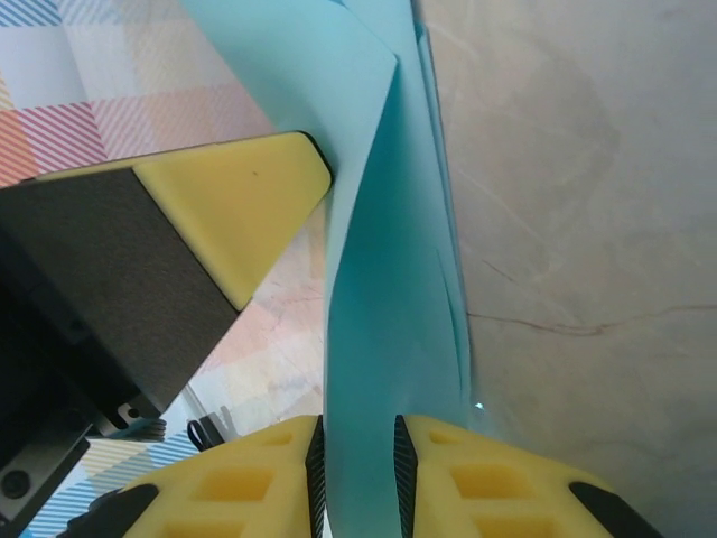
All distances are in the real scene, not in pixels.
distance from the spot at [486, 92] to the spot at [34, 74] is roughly 637 mm
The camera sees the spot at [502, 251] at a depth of 75 mm.
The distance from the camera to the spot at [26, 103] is 519 mm.
